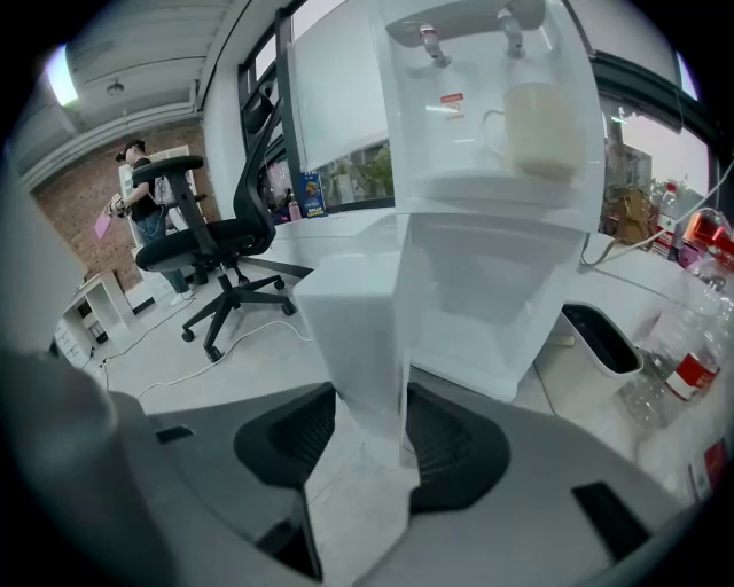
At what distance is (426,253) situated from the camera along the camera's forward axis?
11.18 inches

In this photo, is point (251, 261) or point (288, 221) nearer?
point (288, 221)

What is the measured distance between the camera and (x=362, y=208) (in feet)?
3.198

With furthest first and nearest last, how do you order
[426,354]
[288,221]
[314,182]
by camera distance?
[288,221], [314,182], [426,354]

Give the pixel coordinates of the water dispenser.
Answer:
(492,172)

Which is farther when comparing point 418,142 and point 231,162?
point 231,162

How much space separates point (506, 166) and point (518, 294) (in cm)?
17.6

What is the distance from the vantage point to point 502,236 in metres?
0.195

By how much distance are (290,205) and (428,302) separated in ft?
4.251

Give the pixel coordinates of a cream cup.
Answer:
[539,125]

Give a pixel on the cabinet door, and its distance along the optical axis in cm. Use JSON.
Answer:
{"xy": [356, 334], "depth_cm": 6.8}

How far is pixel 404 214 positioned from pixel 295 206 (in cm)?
122.1

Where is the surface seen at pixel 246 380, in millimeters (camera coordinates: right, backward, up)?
(-426, -486, -282)

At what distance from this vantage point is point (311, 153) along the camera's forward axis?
105.4 cm

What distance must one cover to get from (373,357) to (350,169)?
124.9 centimetres

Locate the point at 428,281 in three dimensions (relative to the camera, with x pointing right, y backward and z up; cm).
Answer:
(10.6, -30.7, 3.0)

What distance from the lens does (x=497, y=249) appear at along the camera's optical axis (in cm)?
20.8

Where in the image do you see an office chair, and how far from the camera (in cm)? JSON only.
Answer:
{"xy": [218, 248], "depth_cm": 48.8}

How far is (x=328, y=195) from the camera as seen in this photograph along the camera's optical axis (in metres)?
1.184

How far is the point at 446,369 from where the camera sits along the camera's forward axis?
0.382 metres

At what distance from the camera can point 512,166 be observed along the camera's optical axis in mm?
129
